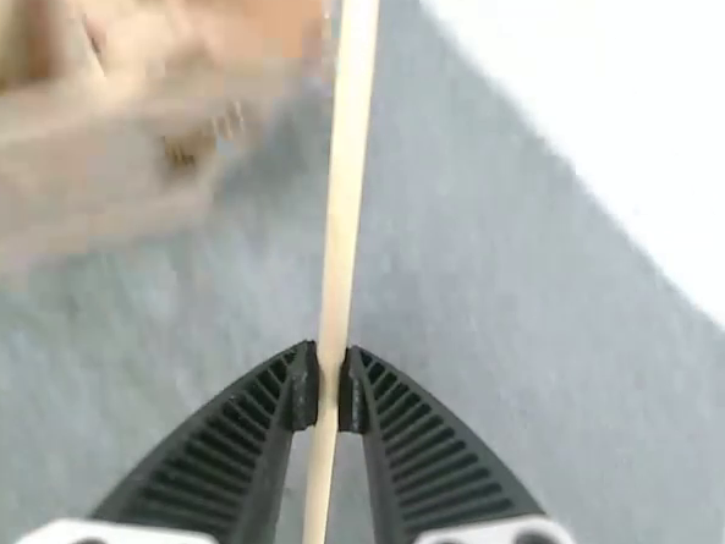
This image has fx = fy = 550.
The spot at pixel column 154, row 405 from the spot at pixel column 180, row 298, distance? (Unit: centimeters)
Close to 5.8 cm.
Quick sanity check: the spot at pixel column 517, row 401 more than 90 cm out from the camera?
No.
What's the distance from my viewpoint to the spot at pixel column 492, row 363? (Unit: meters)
That's 0.401 m.
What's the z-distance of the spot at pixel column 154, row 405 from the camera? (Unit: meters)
I'd estimate 0.289 m.
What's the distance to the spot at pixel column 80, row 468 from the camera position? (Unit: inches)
It's 10.6 in away.
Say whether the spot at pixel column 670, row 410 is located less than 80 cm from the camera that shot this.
Yes.
